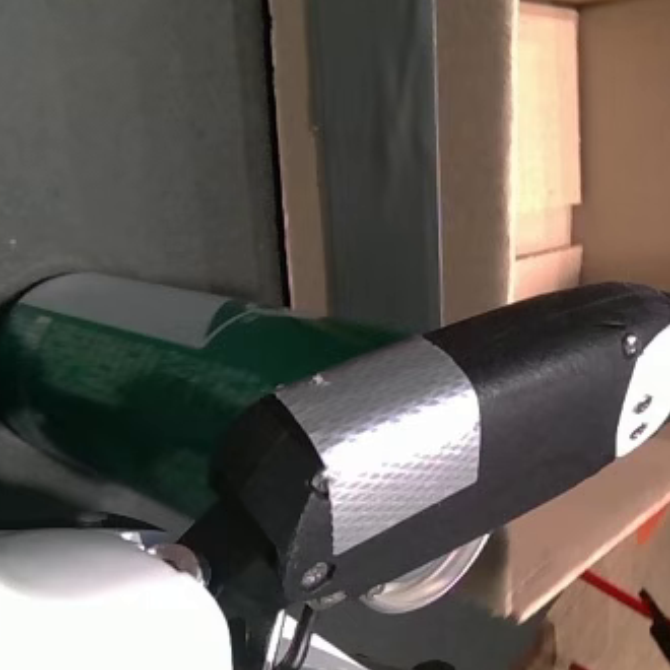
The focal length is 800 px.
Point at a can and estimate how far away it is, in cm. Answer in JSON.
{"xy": [157, 384], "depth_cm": 16.1}
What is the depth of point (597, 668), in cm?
251.0
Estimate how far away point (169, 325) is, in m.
0.170
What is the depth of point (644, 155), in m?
0.371
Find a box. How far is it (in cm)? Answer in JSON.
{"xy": [400, 92], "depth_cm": 22.4}
